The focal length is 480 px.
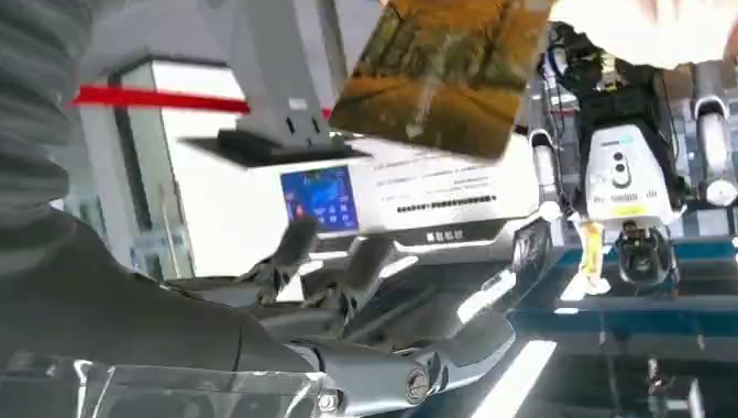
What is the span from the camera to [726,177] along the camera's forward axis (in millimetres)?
1433

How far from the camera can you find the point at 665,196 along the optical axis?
4.918 feet

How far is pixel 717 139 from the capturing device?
147.3 cm

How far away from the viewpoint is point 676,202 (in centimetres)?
150.6

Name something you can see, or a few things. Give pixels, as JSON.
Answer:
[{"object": "screen", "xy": [323, 196]}]

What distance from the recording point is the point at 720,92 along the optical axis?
4.894 feet

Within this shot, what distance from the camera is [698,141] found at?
1517 mm

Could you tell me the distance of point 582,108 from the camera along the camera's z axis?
5.707 ft

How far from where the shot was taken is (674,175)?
5.021 feet
